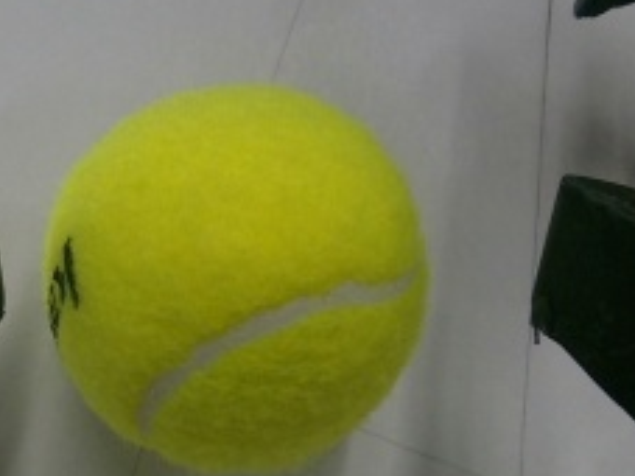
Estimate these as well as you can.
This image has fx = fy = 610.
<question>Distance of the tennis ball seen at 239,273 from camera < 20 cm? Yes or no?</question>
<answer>yes</answer>
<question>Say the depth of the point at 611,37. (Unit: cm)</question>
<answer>27.2 cm</answer>
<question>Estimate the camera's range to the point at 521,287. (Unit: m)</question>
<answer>0.188 m</answer>
